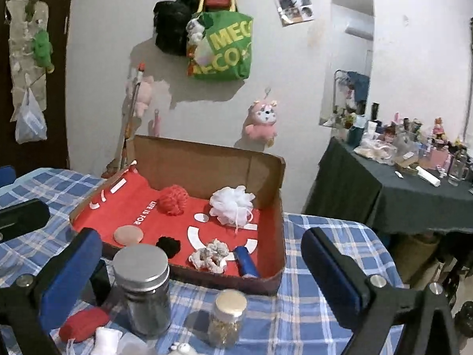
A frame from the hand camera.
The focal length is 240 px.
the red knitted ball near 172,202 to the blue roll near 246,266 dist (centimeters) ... 20.2
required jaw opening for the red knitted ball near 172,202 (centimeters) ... 6.1
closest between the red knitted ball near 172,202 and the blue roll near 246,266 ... blue roll
